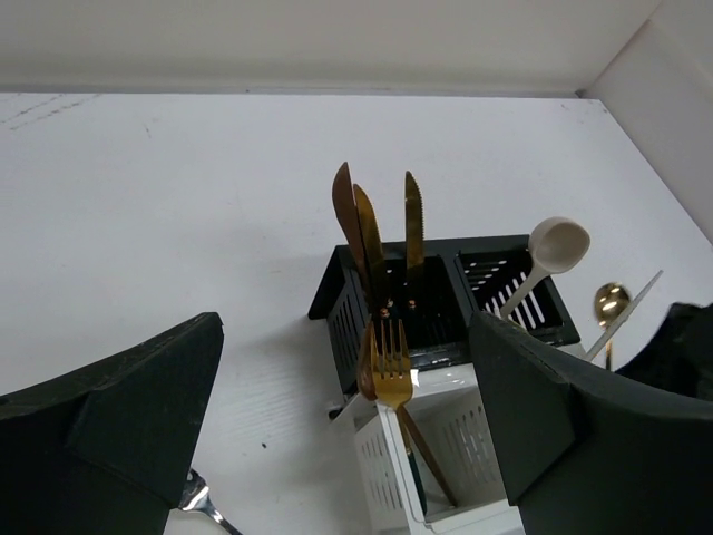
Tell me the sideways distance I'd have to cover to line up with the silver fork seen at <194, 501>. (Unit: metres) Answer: left by 0.122 m
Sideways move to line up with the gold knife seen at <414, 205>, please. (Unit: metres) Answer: right by 0.047 m
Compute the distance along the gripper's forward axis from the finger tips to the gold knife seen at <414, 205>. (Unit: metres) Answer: about 0.159 m
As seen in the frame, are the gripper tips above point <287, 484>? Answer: yes
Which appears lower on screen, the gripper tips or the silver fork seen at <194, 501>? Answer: the silver fork seen at <194, 501>
